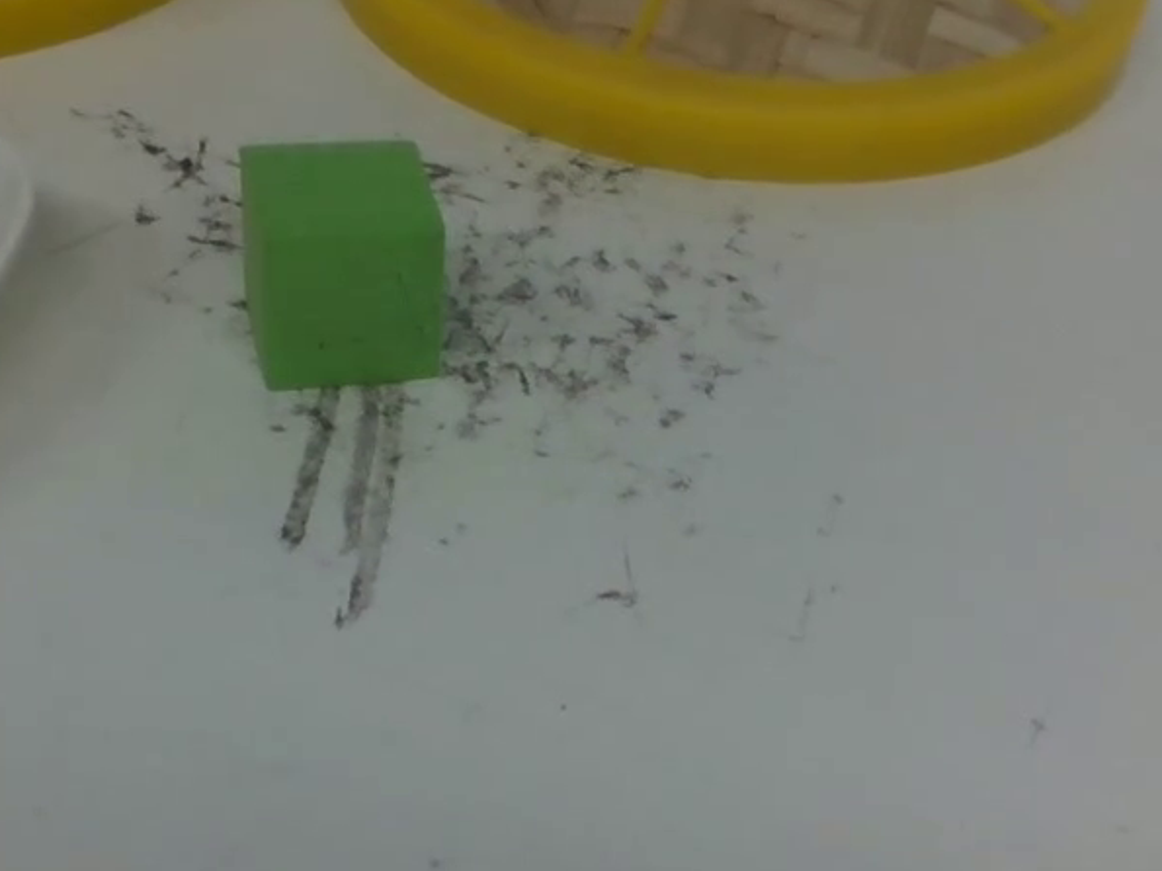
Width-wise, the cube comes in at 0.04 metres.
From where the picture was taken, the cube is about 0.33 metres away.
